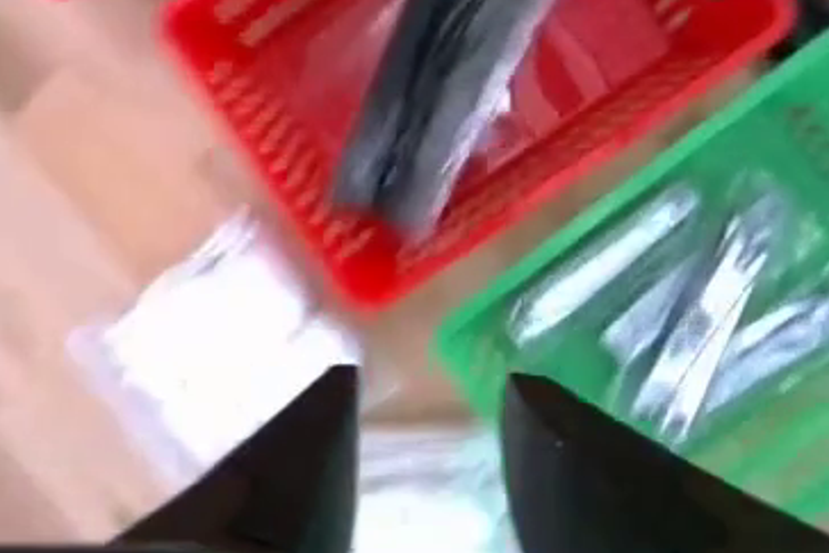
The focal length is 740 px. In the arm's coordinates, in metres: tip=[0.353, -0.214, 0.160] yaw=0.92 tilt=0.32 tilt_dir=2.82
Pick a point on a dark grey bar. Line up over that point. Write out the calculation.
Dark grey bar: at (454, 42)
Going straight down, the gripper lands at: (437, 292)
Error right in the picture: about 0.005 m
Error up in the picture: about 0.086 m
Picture right, in the arm's axes = (cos(yaw), sin(yaw)) = (cos(0.92), sin(0.92)) = (0.606, 0.796)
Picture up, in the arm's axes = (-sin(yaw), cos(yaw)) = (-0.796, 0.606)
Move = error right * picture right + error up * picture up = 0.005 * (0.606, 0.796) + 0.086 * (-0.796, 0.606) = (-0.065, 0.056) m
Goal = tip + move = (0.353, -0.214) + (-0.065, 0.056) = (0.288, -0.158) m
Distance to move = sqrt((-0.065)^2 + 0.056^2) = 0.086 m
Already lined up (within 0.02 m)? 0.086 >= 0.02, so no
